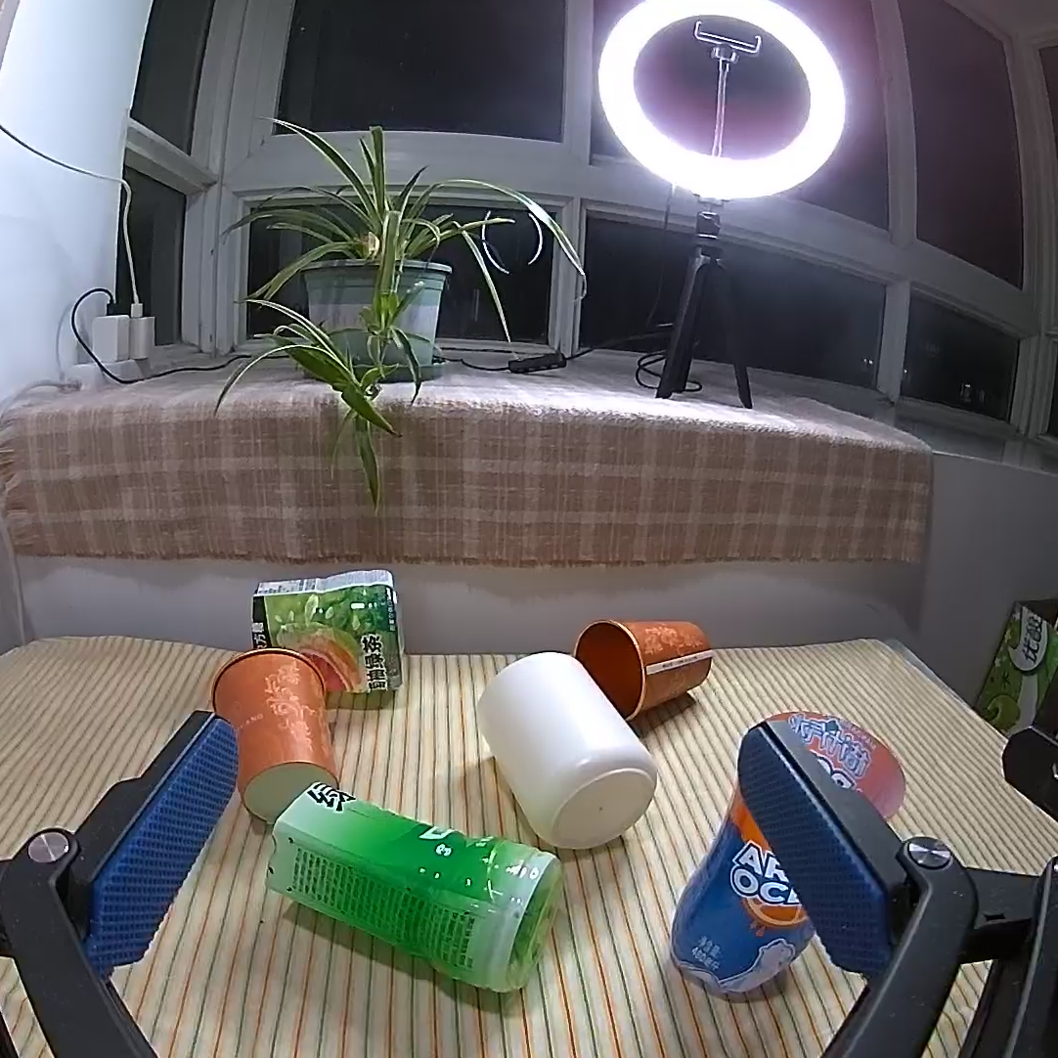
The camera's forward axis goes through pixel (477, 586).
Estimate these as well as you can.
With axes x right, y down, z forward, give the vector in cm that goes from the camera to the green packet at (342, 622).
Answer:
-8.8, 4.4, 36.7
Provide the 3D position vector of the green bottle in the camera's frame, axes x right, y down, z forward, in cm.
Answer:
-0.6, 12.8, 19.2
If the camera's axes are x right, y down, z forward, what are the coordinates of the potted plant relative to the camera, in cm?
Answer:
-12.1, -28.2, 50.0
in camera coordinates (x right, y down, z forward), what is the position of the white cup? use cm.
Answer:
4.5, 10.4, 26.2
